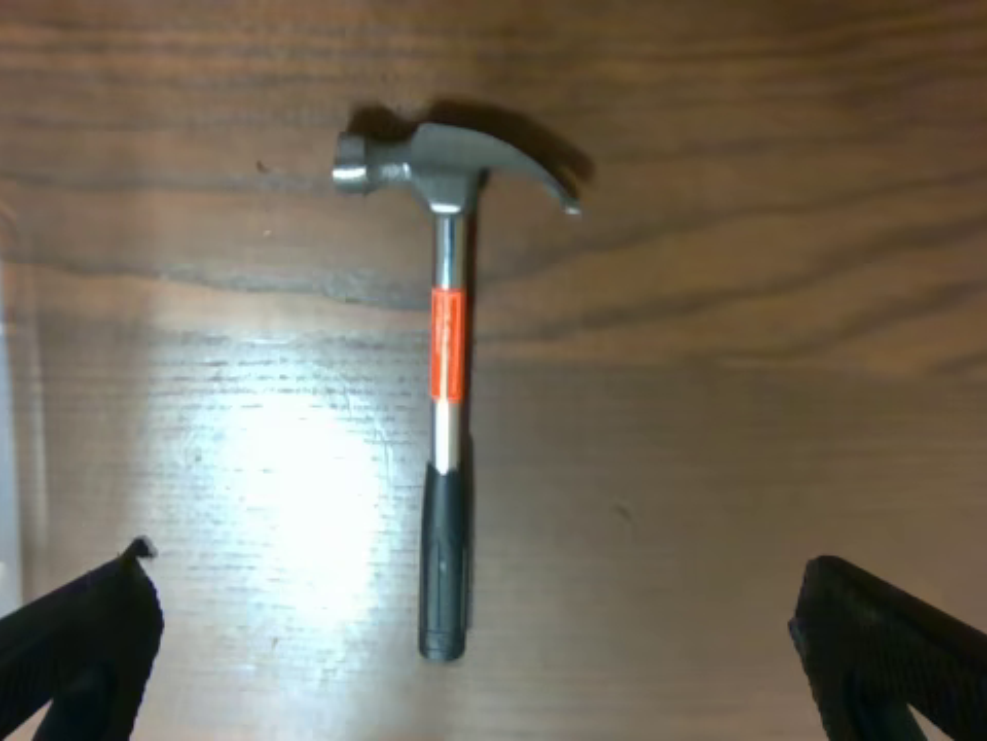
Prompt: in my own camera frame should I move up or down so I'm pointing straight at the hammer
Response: Up

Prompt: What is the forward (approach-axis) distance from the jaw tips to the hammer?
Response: 10.9 centimetres

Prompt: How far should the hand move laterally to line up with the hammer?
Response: 0.9 centimetres to the left

